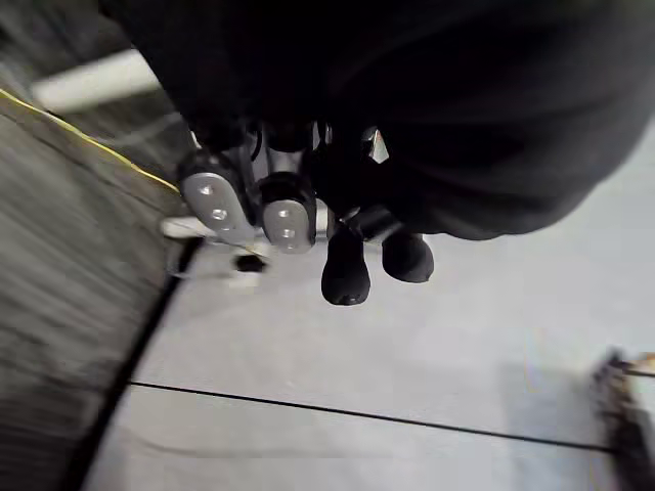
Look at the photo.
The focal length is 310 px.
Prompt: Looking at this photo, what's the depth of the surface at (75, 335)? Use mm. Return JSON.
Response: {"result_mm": 693}

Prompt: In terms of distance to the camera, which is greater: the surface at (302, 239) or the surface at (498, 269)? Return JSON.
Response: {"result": "surface at (498, 269)"}

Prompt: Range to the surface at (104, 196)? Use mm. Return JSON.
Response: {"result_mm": 767}

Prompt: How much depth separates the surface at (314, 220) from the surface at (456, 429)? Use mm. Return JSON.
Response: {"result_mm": 397}

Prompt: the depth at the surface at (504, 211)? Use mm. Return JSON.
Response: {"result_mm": 61}

